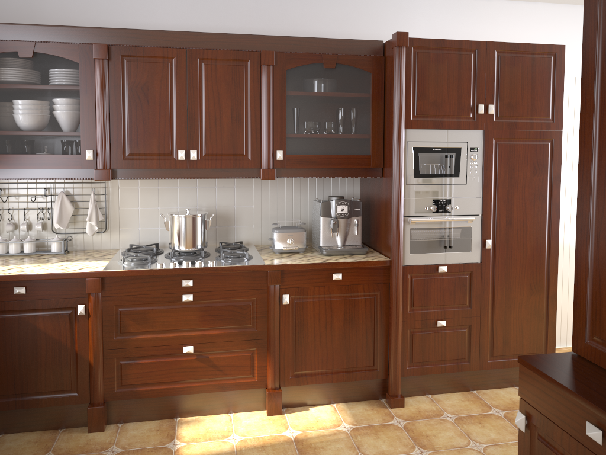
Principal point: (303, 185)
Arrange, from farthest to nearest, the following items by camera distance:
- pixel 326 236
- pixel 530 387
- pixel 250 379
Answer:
pixel 326 236 > pixel 250 379 > pixel 530 387

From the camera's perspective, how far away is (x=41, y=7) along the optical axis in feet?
9.90

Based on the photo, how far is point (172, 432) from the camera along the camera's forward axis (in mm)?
2617

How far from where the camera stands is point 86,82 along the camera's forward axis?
8.71 feet

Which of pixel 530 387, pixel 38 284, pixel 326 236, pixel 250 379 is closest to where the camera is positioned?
pixel 530 387

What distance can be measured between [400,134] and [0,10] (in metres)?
2.36

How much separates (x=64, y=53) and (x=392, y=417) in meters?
2.53

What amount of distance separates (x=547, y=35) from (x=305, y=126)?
199 cm

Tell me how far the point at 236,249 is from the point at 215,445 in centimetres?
106

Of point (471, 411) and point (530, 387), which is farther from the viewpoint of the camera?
point (471, 411)

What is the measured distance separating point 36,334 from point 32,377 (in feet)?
0.70

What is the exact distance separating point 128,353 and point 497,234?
83.8 inches

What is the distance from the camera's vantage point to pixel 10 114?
2.60m

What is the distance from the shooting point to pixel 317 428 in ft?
8.73

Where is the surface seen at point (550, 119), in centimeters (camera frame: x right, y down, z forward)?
(144, -38, 306)

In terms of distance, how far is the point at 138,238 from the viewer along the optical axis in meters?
3.20

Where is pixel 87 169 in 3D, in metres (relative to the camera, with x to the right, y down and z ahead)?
(-1.11, -0.08, 2.70)

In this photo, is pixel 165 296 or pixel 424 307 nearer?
pixel 165 296

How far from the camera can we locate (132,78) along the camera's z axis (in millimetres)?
2701

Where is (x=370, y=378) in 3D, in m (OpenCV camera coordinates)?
(0.38, 1.08, 2.93)

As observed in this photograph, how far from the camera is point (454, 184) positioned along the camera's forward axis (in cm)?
297

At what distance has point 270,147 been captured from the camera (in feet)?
9.30
